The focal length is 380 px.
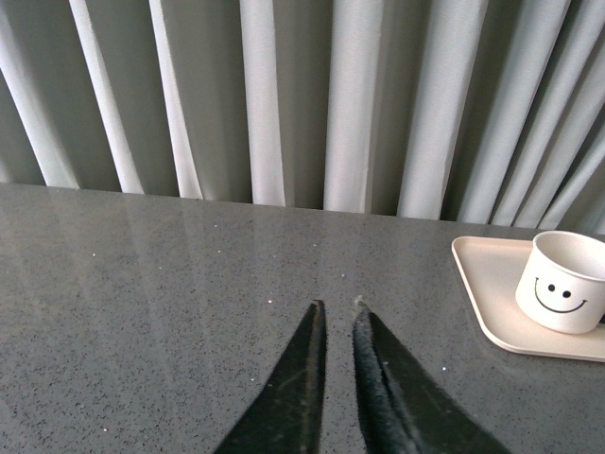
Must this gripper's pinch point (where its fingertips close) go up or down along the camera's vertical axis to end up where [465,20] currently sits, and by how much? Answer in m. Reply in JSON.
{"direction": "up", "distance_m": 0.288}

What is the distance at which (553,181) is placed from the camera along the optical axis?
1.891 feet

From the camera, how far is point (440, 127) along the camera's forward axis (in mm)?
557

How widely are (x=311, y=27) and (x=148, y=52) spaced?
260 millimetres

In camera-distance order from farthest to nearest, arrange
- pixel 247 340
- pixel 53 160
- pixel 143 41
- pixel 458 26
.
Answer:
pixel 53 160, pixel 143 41, pixel 458 26, pixel 247 340

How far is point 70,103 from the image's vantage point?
2.166 feet

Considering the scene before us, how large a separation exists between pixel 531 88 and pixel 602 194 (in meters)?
0.241

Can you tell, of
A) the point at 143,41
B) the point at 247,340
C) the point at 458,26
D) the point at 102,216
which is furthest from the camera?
the point at 102,216

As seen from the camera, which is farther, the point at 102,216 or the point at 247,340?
the point at 102,216

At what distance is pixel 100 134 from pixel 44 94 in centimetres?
10.3

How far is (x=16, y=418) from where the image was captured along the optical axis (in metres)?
0.329

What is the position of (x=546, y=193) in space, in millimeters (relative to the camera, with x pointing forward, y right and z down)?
(591, 387, -62)

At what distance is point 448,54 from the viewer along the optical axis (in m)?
0.500

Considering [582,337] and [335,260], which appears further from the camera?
[335,260]

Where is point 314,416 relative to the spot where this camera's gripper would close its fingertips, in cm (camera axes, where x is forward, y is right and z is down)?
(-3.9, -0.7, 0.9)

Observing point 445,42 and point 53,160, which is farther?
point 53,160

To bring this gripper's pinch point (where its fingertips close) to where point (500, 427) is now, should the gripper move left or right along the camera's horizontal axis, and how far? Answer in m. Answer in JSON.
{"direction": "right", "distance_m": 0.168}

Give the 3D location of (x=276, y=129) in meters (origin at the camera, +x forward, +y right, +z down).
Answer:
(0.589, -0.040, -0.162)

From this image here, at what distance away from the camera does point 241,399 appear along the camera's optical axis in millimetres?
348

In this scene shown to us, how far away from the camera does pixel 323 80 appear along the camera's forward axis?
0.589m

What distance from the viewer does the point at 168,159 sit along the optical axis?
27.75 inches

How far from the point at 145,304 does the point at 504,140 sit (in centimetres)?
54.5

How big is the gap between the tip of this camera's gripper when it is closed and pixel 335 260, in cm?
44.0

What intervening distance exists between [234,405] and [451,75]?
48.8 centimetres

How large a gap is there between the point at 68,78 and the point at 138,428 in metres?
0.594

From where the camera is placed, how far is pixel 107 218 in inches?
24.94

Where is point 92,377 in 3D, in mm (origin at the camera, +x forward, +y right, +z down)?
(364, -204, 141)
